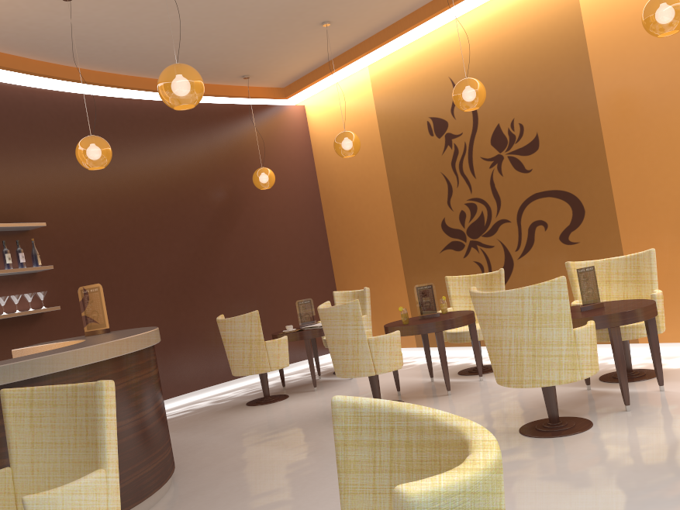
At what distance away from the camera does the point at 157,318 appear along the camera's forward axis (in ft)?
27.2

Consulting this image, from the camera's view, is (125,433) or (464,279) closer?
(125,433)

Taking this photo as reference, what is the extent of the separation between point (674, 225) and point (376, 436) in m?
5.63

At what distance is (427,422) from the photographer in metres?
1.31

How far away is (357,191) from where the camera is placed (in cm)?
960

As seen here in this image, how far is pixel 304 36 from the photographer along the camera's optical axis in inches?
313

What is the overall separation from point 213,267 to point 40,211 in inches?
93.3

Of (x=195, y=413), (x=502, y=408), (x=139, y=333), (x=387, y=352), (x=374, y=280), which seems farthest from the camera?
(x=374, y=280)

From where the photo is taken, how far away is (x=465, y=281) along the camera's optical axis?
7.52 m

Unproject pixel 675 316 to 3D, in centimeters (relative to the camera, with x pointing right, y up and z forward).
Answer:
(307, -56, 628)

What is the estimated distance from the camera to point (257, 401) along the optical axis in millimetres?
7519

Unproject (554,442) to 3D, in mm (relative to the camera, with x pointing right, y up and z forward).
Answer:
(1336, -1169, 4275)

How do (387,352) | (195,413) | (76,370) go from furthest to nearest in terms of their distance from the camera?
(195,413) → (387,352) → (76,370)

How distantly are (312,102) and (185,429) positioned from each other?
535cm

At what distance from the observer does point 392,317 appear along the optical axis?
9.35 metres

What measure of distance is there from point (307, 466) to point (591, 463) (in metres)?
1.87

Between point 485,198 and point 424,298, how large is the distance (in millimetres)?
1802

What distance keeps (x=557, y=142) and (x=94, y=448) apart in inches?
220

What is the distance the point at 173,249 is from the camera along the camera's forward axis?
8609 mm

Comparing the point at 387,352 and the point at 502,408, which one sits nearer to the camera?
the point at 502,408

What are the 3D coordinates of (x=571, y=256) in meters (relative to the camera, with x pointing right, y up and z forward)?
(2.38, -0.02, 7.06)

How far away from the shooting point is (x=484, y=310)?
447 cm

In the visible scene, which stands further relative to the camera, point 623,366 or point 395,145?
point 395,145
